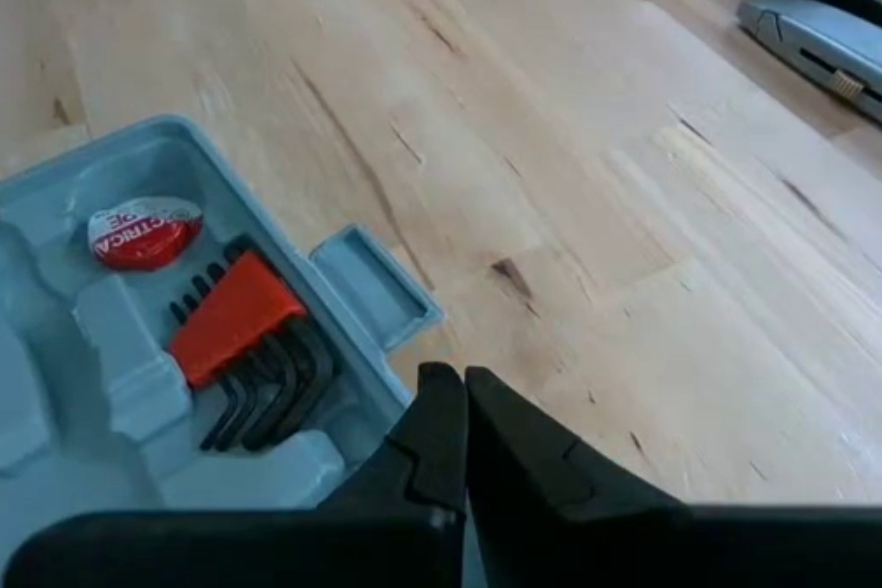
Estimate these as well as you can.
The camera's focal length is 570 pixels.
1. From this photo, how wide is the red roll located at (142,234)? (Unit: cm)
~3.4 cm
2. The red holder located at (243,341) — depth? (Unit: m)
~0.152 m
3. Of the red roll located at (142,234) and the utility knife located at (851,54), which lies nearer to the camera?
The red roll
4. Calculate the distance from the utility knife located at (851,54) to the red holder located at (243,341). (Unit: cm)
~25.7 cm
